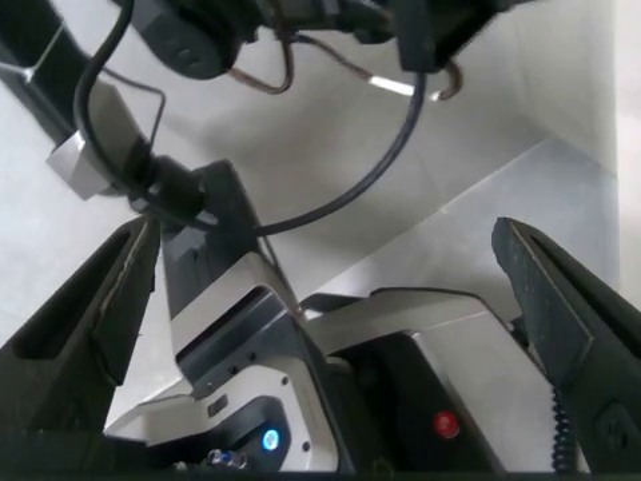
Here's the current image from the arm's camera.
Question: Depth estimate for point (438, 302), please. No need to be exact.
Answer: ~601 mm

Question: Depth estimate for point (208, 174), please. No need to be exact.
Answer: ~570 mm

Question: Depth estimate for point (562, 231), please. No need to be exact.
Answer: ~805 mm

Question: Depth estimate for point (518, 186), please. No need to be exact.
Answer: ~892 mm

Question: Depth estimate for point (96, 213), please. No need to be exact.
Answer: ~709 mm

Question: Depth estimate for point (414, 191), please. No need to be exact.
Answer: ~910 mm

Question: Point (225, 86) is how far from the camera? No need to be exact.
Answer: ~645 mm

